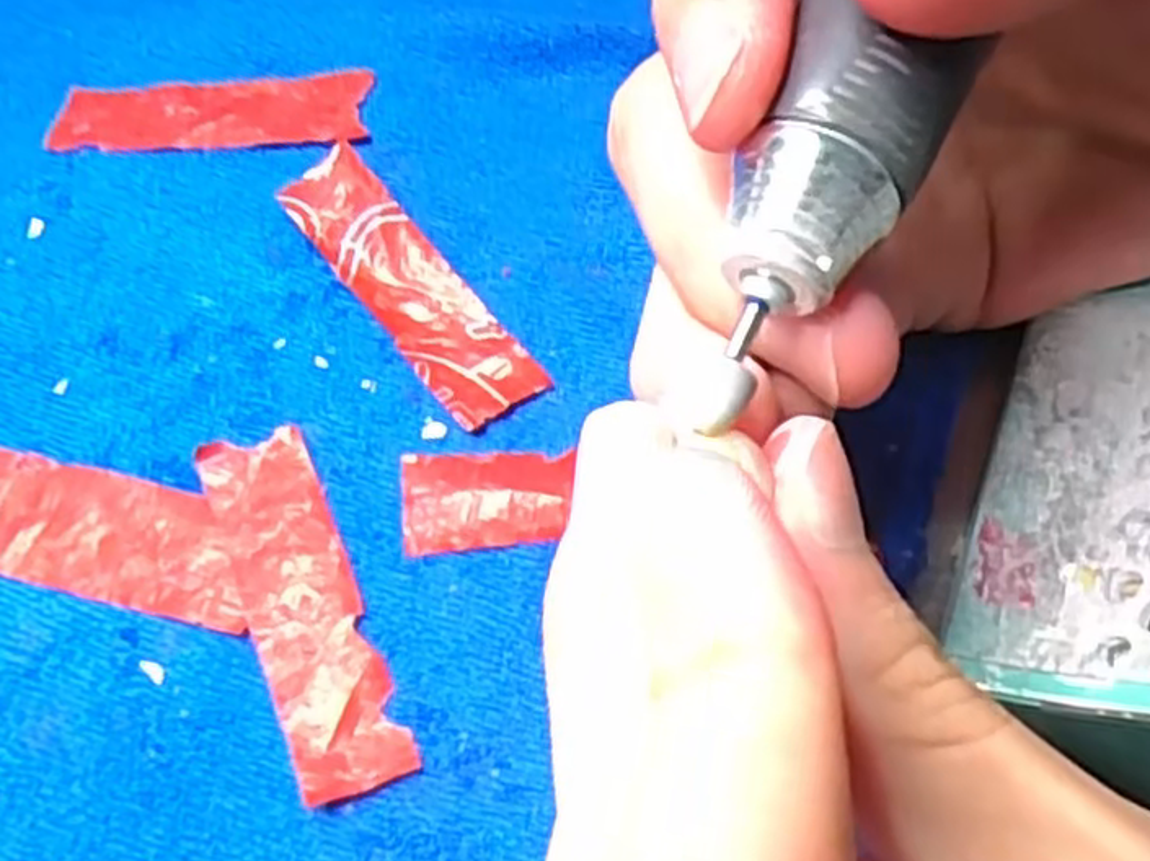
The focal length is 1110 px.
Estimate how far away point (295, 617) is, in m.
0.159
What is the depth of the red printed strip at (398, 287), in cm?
18.7
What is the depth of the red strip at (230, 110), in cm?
20.8
